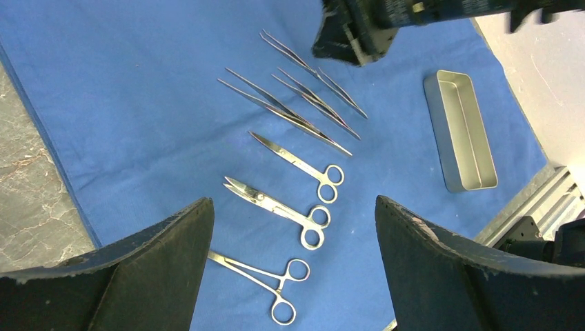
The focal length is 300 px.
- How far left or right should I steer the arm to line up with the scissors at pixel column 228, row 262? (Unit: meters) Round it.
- Left by 0.07 meters
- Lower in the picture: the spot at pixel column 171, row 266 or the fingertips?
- The spot at pixel column 171, row 266
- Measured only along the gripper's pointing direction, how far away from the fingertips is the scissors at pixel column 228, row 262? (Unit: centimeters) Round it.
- 4 centimeters
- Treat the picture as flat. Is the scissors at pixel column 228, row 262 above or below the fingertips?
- Below
